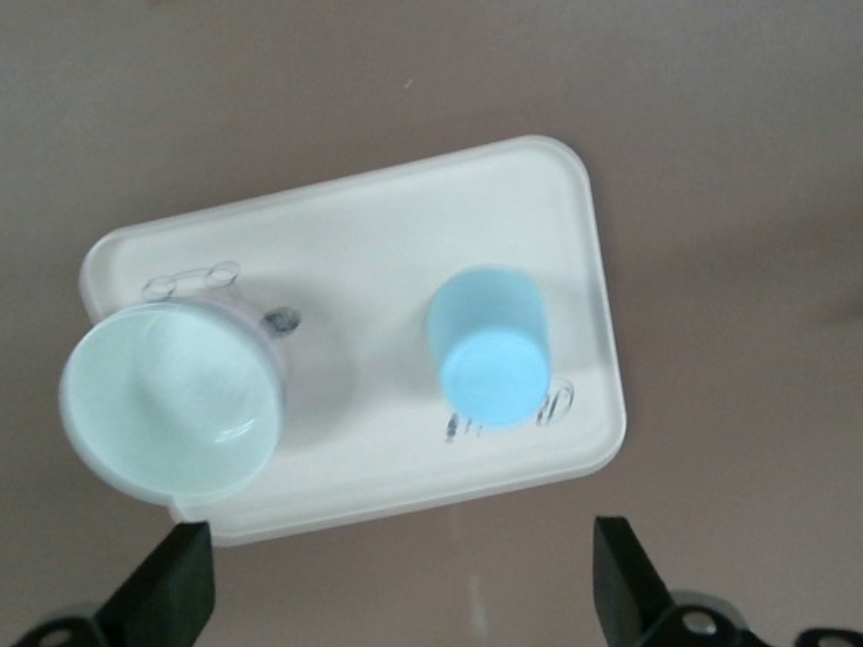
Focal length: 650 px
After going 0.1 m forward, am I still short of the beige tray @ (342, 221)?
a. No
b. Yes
b
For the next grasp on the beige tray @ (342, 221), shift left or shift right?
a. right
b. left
b
